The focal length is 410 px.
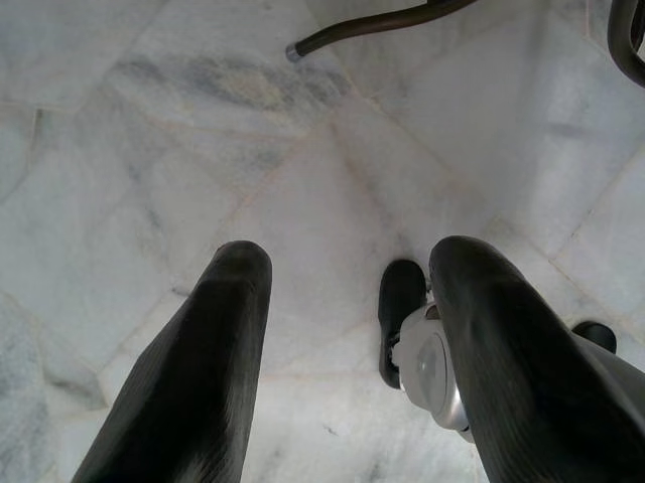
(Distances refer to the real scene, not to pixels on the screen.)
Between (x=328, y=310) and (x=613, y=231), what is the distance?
45.0 centimetres

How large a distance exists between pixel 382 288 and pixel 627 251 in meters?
0.37

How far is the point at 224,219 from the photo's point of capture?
66.8 cm

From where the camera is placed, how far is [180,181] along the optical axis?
2.213 ft

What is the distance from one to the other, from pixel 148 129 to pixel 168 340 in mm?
694

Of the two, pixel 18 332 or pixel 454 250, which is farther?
pixel 18 332

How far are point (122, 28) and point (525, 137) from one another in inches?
26.26

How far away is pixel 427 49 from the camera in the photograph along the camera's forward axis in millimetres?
646

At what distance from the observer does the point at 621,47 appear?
1.503 feet

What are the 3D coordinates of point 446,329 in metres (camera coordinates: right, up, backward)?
(0.029, -0.021, -0.096)

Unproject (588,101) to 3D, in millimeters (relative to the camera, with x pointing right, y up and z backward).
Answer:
(406, 212, -633)

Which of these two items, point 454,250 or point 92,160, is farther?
point 92,160

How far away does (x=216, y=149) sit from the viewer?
26.36 inches

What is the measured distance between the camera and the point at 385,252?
25.50 inches

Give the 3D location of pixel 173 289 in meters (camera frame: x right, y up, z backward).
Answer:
(-0.239, -0.079, -0.675)

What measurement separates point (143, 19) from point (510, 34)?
1.913ft

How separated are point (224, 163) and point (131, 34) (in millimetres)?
264

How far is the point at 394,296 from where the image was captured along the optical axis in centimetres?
60.6

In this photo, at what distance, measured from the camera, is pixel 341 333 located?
2.136 ft

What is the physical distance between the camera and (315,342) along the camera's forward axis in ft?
2.15
